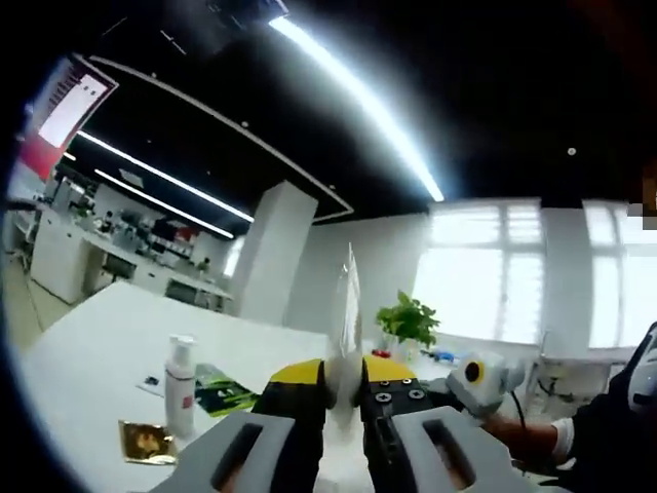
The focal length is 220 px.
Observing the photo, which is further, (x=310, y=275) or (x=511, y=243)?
(x=310, y=275)

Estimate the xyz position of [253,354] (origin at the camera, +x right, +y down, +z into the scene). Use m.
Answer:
(-0.246, 0.274, 0.550)

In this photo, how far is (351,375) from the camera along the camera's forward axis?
89 mm

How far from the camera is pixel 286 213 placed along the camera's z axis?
10.188ft

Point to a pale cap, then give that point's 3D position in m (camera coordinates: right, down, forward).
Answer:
(183,340), at (-0.154, 0.080, 0.164)

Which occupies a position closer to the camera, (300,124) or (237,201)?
(300,124)

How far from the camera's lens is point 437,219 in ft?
8.90

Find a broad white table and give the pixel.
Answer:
[92,339]

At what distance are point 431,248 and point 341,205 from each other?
1.71 metres

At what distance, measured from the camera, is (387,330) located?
1.16 meters

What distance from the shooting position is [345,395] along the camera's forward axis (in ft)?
0.28

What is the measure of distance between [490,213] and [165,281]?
3.86 meters

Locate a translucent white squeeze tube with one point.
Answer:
[349, 313]

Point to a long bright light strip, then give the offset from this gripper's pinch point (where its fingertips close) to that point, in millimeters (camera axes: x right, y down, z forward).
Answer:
[369,103], offset (245, -1295, 1267)

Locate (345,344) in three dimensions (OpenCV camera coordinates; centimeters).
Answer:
(0.3, 3.8, 9.3)

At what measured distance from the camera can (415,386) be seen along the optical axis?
76 millimetres

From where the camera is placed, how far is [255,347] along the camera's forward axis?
2.062 feet

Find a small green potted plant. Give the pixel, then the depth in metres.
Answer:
[409,324], 1.063 metres

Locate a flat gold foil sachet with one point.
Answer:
(144,442)

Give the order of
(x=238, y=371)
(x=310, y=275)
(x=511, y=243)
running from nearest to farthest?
(x=238, y=371) < (x=511, y=243) < (x=310, y=275)

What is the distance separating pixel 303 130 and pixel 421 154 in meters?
1.39

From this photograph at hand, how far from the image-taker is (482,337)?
1860mm

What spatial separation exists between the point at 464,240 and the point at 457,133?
1.31 m
